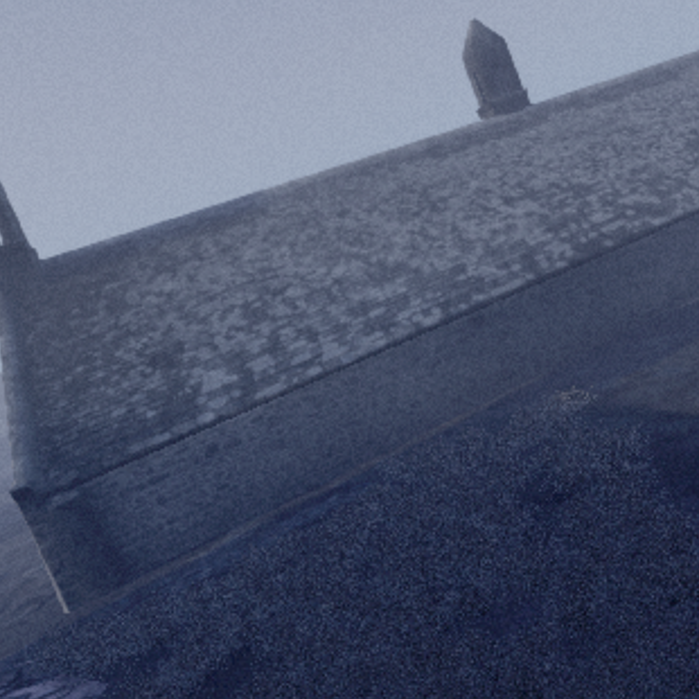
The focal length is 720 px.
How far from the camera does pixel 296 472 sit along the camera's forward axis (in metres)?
20.9

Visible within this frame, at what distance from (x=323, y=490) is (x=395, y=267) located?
24.5 feet

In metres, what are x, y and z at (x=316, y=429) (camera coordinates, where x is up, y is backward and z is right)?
(-2.19, -21.02, -0.71)

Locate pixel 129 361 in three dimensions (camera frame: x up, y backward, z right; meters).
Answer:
(-0.26, -22.15, -5.92)

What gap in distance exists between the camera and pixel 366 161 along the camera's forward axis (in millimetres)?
27746

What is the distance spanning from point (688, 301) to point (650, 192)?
423 centimetres

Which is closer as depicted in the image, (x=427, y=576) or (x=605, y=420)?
(x=427, y=576)

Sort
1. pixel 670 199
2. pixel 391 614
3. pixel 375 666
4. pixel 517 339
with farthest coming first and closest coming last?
pixel 670 199 > pixel 517 339 > pixel 391 614 > pixel 375 666

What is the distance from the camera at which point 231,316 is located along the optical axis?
2284cm

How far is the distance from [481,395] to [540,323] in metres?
3.03

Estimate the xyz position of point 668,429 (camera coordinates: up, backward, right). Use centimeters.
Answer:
(-159, -1342, 632)

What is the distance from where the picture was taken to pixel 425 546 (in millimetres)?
12176

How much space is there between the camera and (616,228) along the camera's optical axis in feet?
76.3

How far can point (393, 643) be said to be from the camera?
10006mm

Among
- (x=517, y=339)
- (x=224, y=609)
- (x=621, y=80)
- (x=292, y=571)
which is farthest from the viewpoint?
(x=621, y=80)

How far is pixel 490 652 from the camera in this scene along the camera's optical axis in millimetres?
8575

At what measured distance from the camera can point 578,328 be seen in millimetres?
22667

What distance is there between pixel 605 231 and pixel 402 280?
7203mm

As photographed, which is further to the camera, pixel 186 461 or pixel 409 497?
pixel 186 461

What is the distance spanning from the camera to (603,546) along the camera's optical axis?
33.0 ft

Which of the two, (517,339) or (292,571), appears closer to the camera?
(292,571)

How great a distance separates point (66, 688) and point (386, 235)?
50.3ft

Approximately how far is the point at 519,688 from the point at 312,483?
13471mm
